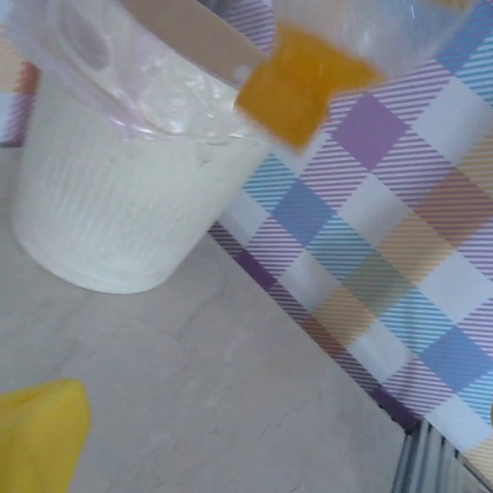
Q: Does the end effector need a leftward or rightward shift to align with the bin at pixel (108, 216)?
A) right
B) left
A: B
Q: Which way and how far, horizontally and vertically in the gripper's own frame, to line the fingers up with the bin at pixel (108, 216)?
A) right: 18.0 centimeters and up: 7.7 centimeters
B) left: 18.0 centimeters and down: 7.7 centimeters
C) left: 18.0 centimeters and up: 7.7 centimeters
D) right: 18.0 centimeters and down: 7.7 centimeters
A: B
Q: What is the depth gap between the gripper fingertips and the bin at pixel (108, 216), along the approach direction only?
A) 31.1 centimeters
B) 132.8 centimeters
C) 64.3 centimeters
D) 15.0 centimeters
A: A
